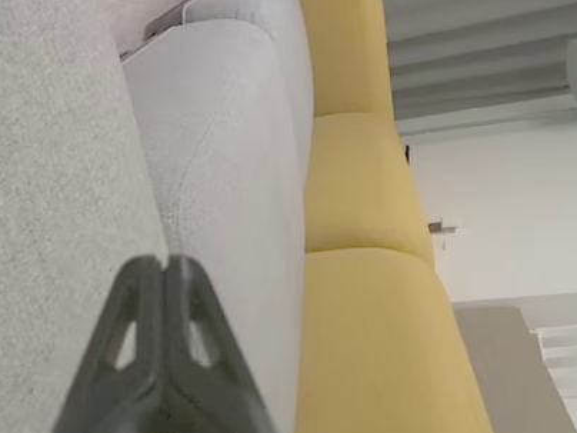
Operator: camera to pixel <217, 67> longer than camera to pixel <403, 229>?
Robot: no
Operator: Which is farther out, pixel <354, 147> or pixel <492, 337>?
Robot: pixel <354, 147>
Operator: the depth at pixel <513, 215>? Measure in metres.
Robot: 2.56 meters
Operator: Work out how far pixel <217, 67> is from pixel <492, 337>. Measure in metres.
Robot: 1.17 meters
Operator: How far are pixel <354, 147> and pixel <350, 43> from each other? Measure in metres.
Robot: 0.55 meters
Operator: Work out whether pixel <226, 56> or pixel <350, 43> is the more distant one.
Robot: pixel <350, 43>
